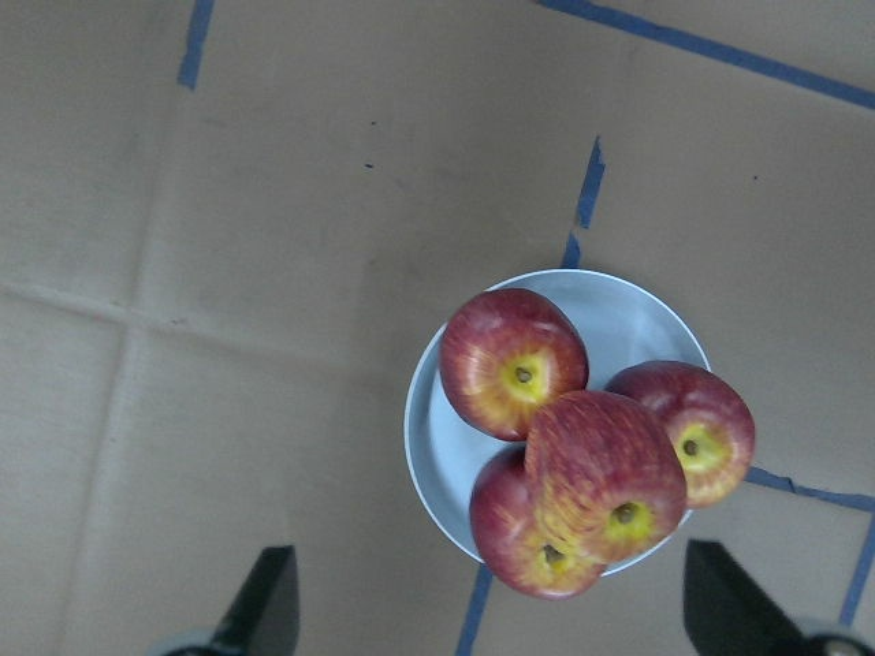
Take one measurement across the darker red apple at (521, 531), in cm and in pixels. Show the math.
True size ≈ 7.6 cm
Endpoints: (480, 473), (567, 596)
Size in pixels = √((567 − 480)² + (596 − 473)²) = 151 px
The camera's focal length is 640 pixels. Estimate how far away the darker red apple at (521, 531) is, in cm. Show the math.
Distance from the camera = focal length × true size / size in pixels = 640 × 7.6 / 151 = 32.2 cm
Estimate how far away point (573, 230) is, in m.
0.372
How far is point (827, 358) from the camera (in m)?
0.388
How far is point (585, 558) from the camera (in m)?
0.266
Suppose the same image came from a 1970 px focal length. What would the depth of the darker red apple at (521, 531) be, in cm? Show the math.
Distance from the camera = focal length × true size / size in pixels = 1970 × 7.6 / 151 = 99.2 cm
